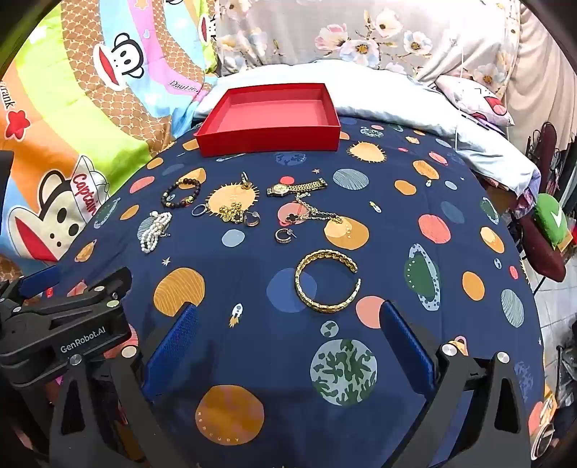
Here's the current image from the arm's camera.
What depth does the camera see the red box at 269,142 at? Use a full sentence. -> The z-distance from the camera to the red box at 269,142 is 34.0 centimeters.
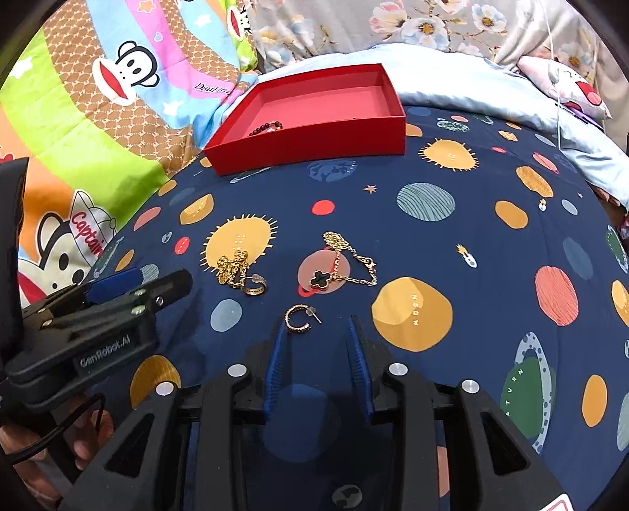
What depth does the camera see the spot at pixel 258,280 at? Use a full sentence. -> The z-distance from the camera to the spot at pixel 258,280 is 17.0 centimeters.
